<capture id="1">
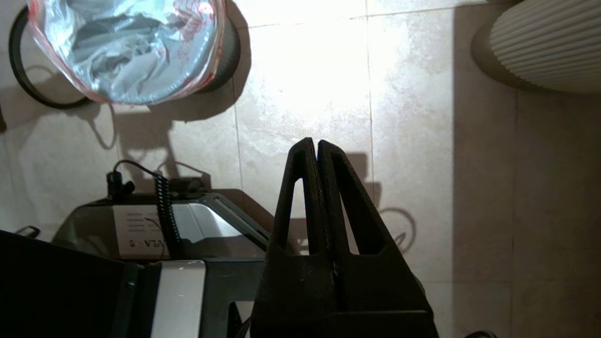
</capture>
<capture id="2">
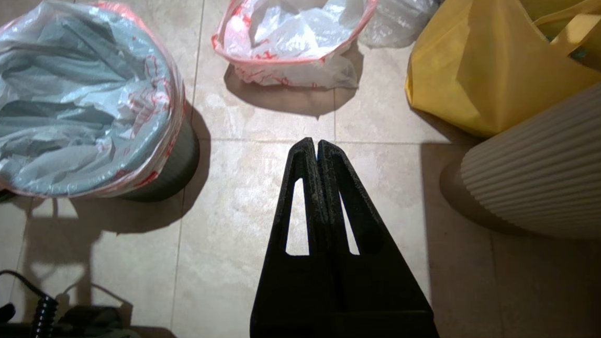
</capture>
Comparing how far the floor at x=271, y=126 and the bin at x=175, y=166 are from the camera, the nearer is the bin.
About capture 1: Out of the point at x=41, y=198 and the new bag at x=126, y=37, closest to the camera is the new bag at x=126, y=37.
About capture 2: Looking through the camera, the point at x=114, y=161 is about 408 mm away.
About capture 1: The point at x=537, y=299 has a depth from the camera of 764 mm.
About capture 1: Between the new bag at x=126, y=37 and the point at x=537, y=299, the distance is 1001 mm.
